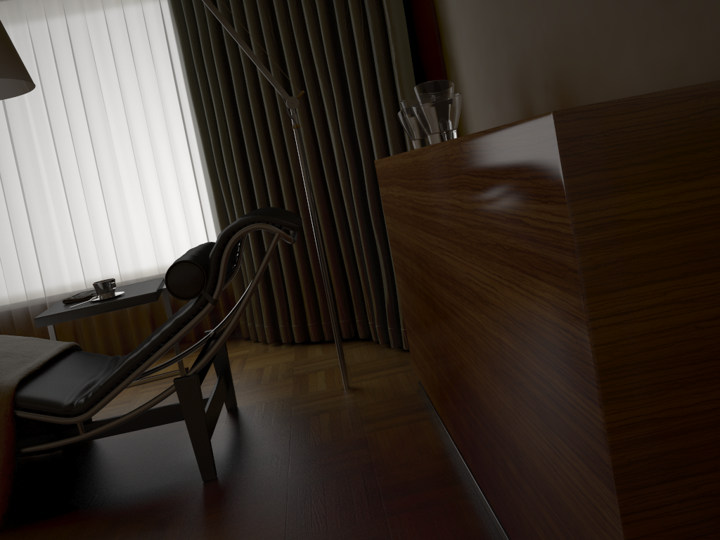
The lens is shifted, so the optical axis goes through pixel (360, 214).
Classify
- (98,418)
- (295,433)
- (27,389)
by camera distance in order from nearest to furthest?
(27,389), (295,433), (98,418)

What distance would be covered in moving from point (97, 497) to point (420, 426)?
1.07 meters

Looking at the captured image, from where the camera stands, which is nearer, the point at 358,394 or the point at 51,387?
the point at 51,387

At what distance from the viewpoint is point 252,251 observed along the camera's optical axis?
3436 mm

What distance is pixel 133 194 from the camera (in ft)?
12.2

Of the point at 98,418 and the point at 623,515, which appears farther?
the point at 98,418

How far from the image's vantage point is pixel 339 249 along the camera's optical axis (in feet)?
10.6

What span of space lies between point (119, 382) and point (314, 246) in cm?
143

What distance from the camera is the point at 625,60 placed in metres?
1.31

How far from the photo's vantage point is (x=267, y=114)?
3237 mm

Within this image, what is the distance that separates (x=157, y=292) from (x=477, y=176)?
7.09 feet

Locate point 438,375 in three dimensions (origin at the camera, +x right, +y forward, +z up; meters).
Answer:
(0.23, 1.79, -0.47)

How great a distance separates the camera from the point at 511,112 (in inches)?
80.6

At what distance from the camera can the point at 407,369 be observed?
2653mm

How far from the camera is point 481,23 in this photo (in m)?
2.16

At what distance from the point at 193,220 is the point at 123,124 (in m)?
0.70

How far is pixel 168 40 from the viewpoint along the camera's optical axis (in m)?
3.66

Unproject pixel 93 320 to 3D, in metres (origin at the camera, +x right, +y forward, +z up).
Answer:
(-1.59, 3.70, -0.63)

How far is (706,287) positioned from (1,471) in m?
2.01

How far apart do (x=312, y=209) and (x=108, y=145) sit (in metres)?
1.78

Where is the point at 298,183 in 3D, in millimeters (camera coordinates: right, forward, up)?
(-318, 3214, 157)

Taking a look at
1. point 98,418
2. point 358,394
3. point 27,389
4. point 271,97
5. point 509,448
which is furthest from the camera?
point 271,97

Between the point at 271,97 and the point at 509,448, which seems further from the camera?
the point at 271,97
